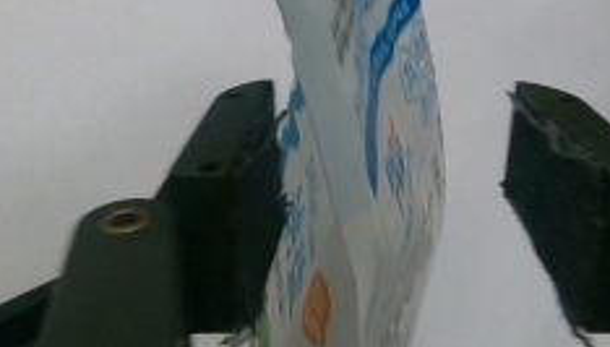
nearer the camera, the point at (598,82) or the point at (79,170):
The point at (79,170)
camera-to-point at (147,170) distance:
0.262 m
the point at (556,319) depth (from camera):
0.242 m
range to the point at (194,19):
0.330 m
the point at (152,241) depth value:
0.075 m
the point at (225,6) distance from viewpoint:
0.342 m
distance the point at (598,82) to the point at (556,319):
0.184 m
